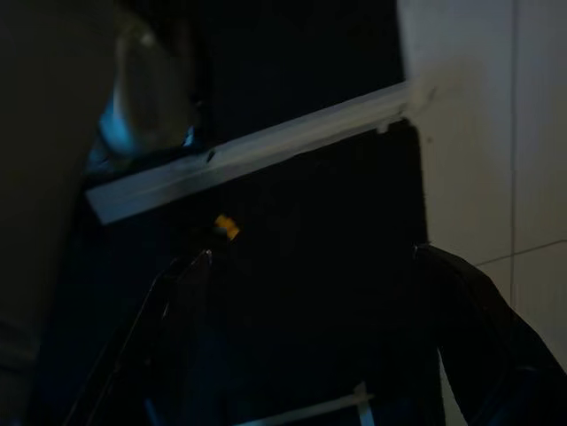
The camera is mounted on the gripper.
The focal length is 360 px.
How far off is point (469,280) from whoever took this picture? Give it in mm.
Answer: 81 millimeters.
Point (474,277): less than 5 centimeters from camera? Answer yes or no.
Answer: No.
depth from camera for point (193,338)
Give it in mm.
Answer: 90 millimeters.
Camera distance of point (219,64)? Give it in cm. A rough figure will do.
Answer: 19 centimeters.
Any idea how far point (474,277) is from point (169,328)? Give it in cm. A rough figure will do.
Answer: 7 centimeters.
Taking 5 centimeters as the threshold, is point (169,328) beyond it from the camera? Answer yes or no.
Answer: Yes.
